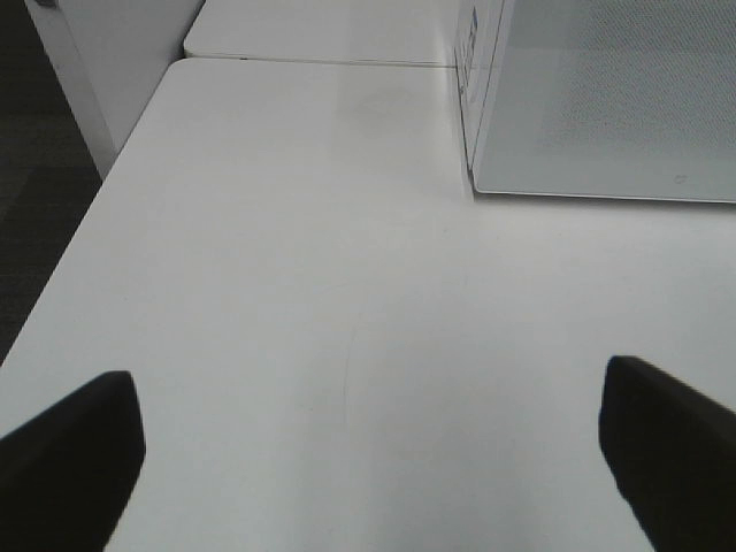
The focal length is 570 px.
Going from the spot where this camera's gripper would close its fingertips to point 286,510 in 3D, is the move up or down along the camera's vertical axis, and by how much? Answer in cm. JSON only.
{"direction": "down", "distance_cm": 12.6}

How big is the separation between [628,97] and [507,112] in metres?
0.09

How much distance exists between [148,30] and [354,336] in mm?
436

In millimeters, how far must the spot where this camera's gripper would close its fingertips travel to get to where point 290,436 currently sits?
279

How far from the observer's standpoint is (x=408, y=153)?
0.59 meters

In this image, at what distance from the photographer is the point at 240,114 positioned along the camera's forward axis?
633 mm

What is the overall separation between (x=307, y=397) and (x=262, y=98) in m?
0.39

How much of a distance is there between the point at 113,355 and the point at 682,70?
474mm

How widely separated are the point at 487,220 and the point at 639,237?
0.14 metres

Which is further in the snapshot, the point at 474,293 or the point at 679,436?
the point at 474,293

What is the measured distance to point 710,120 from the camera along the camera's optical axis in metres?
0.46

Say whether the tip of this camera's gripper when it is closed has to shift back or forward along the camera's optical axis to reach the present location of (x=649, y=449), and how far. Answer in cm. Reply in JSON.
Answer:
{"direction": "back", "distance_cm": 1.8}

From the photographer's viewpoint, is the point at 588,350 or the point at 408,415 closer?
the point at 408,415

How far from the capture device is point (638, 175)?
50.6cm

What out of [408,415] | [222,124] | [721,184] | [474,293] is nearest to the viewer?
[408,415]

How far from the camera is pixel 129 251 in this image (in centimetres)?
49.1

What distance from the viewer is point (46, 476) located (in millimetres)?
88

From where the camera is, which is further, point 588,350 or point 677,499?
point 588,350

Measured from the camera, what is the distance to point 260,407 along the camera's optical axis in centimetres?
39.3

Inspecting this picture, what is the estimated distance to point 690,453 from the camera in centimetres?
9.1

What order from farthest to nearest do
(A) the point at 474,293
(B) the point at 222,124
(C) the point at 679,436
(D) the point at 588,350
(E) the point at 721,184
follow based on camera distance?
(B) the point at 222,124 > (E) the point at 721,184 > (A) the point at 474,293 > (D) the point at 588,350 > (C) the point at 679,436

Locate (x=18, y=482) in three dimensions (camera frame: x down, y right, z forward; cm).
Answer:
(3.3, -4.9, 8.1)

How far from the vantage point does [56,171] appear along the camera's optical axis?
185.6 centimetres

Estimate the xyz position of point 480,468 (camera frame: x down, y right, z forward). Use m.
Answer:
(0.140, 0.073, 0.366)

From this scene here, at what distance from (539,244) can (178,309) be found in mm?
311

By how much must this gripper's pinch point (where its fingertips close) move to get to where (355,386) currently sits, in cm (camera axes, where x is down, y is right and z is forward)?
(6.5, -0.7, 28.4)

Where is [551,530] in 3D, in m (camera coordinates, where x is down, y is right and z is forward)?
(0.166, 0.110, 0.341)
